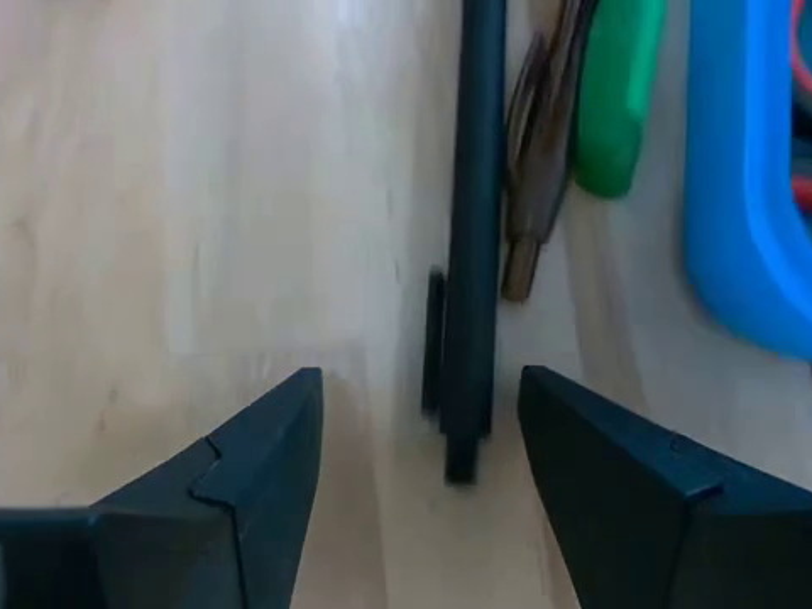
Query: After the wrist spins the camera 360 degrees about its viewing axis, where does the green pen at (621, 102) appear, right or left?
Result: right
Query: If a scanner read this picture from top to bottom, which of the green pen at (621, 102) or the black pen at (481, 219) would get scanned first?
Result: the green pen
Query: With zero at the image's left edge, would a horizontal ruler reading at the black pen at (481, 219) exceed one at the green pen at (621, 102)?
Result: no
